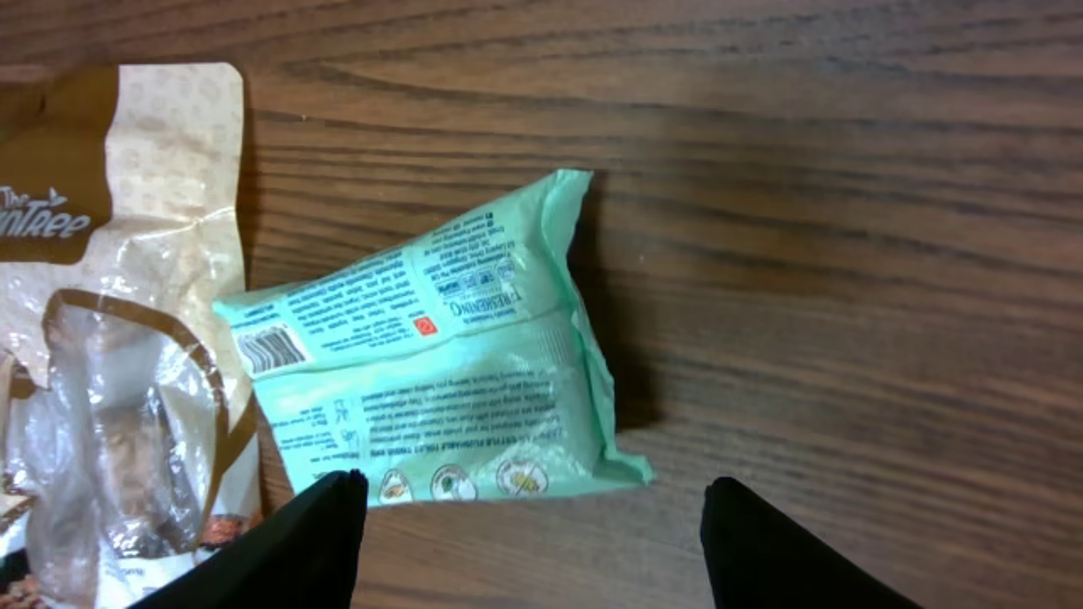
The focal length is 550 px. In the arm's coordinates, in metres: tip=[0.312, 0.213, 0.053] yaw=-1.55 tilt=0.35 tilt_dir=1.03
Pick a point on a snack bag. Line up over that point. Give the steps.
Snack bag: pixel (129, 496)
Where the gripper would land: (583, 413)
Offset right in the image ≈ -0.157 m
Offset up in the image ≈ -0.053 m
Image right, in the arm's axes = (cos(yaw), sin(yaw)) = (cos(-1.55), sin(-1.55)) = (0.021, -1.000)
Image up, in the arm's axes = (-sin(yaw), cos(yaw)) = (1.000, 0.021)
Move = offset right × image right + offset up × image up = -0.157 × (0.021, -1.000) + (-0.053) × (1.000, 0.021) = (-0.056, 0.156) m
New position = tip + move = (0.312, 0.213) + (-0.056, 0.156) = (0.256, 0.369) m
Distance to move = √((-0.056)² + 0.156²) = 0.166 m
Already lined up (within 0.02 m)? 0.166 ≥ 0.02, so no
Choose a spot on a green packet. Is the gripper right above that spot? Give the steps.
Green packet: pixel (423, 357)
Where the gripper would land: (583, 413)
Offset right in the image ≈ -0.043 m
Offset up in the image ≈ 0.009 m
Image right, in the arm's axes = (cos(yaw), sin(yaw)) = (cos(-1.55), sin(-1.55)) = (0.021, -1.000)
Image up, in the arm's axes = (-sin(yaw), cos(yaw)) = (1.000, 0.021)
Move = offset right × image right + offset up × image up = -0.043 × (0.021, -1.000) + 0.009 × (1.000, 0.021) = (0.008, 0.043) m
New position = tip + move = (0.312, 0.213) + (0.008, 0.043) = (0.320, 0.256) m
Distance to move = √(0.008² + 0.043²) = 0.044 m
Lined up (within 0.02 m)? 0.044 ≥ 0.02, so no
